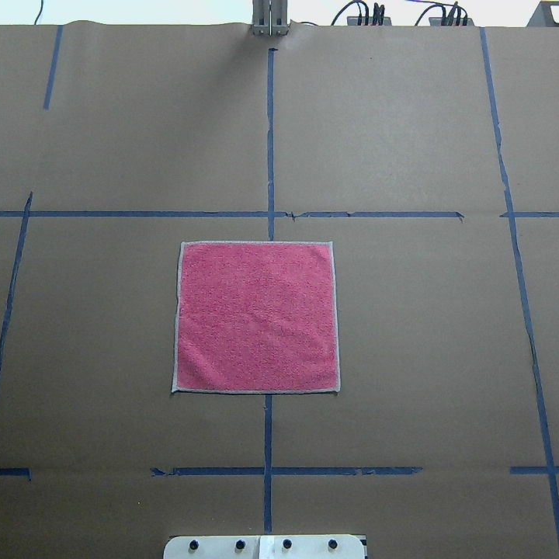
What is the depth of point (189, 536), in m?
0.722
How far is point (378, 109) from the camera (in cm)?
97.5
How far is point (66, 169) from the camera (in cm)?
92.8
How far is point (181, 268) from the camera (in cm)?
85.8
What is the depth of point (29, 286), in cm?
85.0
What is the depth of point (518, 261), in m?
0.868
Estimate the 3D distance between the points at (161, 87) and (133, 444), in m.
0.621
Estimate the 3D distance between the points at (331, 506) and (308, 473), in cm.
5.2
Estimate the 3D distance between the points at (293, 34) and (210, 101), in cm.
21.2
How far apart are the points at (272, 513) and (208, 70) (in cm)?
76.1
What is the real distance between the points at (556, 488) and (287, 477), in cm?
37.4
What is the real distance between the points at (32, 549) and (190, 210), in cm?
53.5
